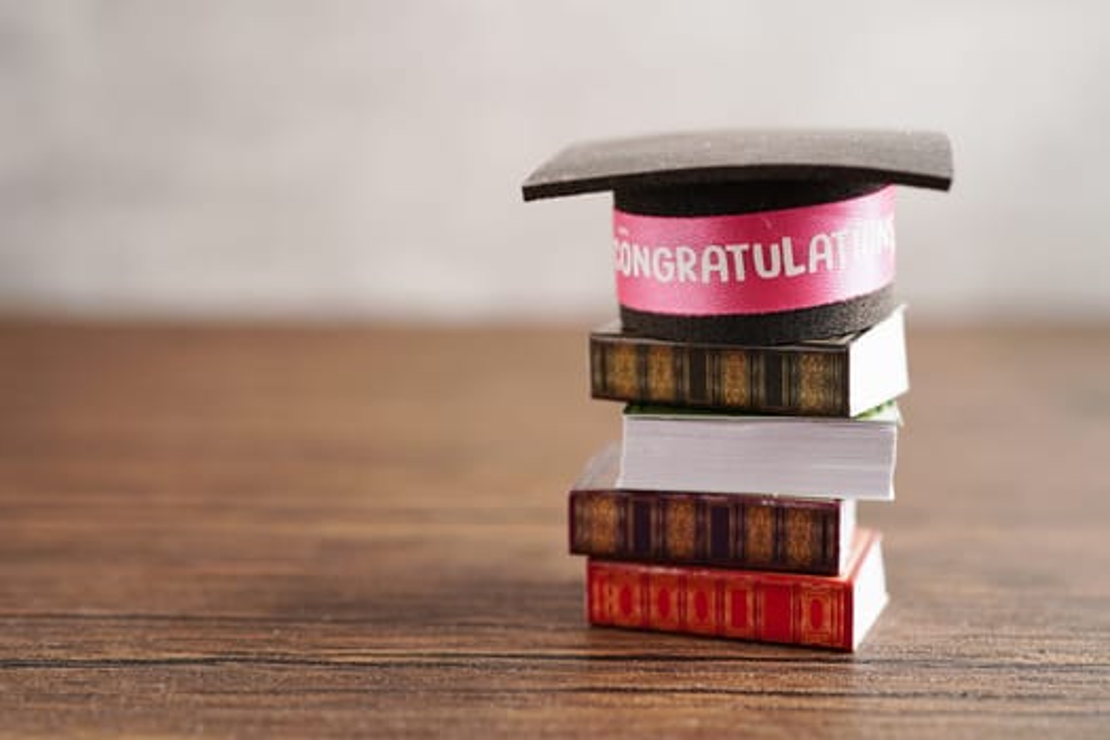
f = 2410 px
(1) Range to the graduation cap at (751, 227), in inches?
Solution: Approximately 10.8 inches.
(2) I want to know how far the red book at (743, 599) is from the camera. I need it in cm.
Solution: Approximately 28.5 centimetres.
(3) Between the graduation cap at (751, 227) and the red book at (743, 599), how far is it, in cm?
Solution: Approximately 4.5 centimetres.
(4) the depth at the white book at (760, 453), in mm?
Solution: Approximately 283 millimetres.
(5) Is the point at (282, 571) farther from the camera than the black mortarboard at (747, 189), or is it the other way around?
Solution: The point at (282, 571).
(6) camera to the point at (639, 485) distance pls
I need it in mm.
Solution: Approximately 287 millimetres.
